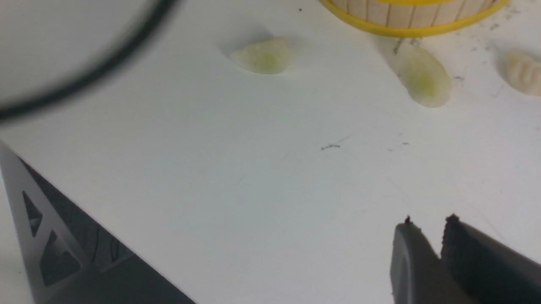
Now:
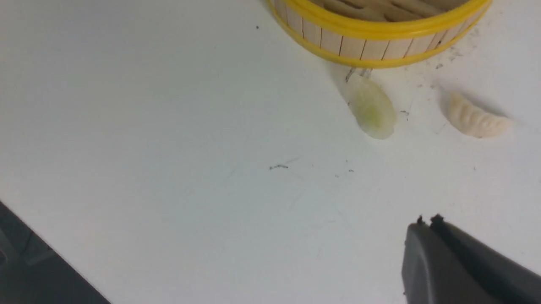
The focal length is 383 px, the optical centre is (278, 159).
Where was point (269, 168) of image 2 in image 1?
[322, 146]
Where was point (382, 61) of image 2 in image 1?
[432, 27]
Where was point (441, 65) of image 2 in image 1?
[496, 25]
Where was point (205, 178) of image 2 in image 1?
[261, 160]
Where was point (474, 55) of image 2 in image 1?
[530, 12]
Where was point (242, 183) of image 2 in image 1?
[296, 163]
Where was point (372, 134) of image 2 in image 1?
[426, 103]
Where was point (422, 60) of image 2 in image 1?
[474, 22]
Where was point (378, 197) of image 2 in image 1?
[436, 167]
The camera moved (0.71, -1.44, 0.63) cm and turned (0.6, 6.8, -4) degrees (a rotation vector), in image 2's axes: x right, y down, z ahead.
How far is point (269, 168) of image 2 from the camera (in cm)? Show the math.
Match in image 1: (322, 146)
Lens distortion: small
Without the rotation = (322, 146) rotated by (-0.6, -6.8, 4) degrees = (277, 152)
Shift in y = 152 - 168 = -16 px
Pixels from centre = 152 - 159 = -7 px
Depth = (focal length · move down - pixels from centre · move ahead) / shift = (383 · (-1.44) - (-7) · 0.63) / (-16) = (-551.52 - (-4.41)) / (-16) = -547.11 / (-16) = 34.2 cm
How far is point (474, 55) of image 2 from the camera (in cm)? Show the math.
Match in image 1: (530, 12)
Lens distortion: small
Without the rotation = (530, 12) rotated by (-0.6, -6.8, 4) degrees = (477, 41)
Shift in y = 41 - 55 = -14 px
Pixels from centre = 41 - 159 = -118 px
Depth = (focal length · move down - pixels from centre · move ahead) / shift = (383 · (-1.44) - (-118) · 0.63) / (-14) = (-551.52 - (-74.34)) / (-14) = -477.18 / (-14) = 34.1 cm
